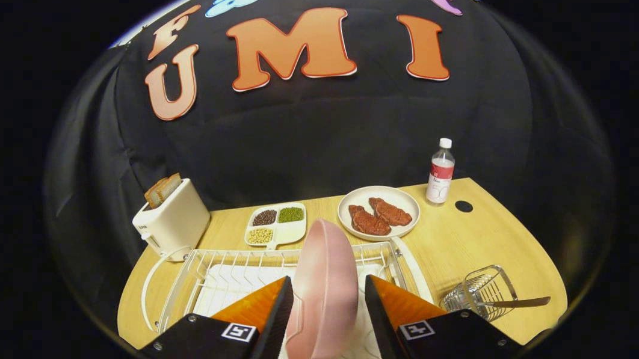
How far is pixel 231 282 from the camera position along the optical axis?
0.298 metres

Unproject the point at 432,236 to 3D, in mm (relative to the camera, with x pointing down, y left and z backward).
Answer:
(133, -243, -355)

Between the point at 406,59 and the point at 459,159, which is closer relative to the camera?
the point at 406,59

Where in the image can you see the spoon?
(514, 303)

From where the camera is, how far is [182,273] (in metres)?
0.243

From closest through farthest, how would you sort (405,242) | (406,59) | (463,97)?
1. (405,242)
2. (406,59)
3. (463,97)

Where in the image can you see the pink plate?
(324, 296)

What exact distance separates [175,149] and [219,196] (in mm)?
273

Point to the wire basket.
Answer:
(478, 296)

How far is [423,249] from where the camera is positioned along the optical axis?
328 millimetres

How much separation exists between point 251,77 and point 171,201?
1.384 ft

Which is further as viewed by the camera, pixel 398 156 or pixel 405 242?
pixel 398 156

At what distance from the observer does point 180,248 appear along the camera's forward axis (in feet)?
1.136

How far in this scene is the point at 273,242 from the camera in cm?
39.6

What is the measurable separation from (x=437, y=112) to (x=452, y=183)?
0.869ft

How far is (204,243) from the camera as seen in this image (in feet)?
1.387

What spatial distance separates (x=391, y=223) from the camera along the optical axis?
1.321ft

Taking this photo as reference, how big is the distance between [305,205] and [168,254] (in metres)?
0.404

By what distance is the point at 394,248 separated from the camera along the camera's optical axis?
249 mm

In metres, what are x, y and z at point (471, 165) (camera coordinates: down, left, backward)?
(-0.081, -0.568, -0.581)

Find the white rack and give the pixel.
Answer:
(201,275)
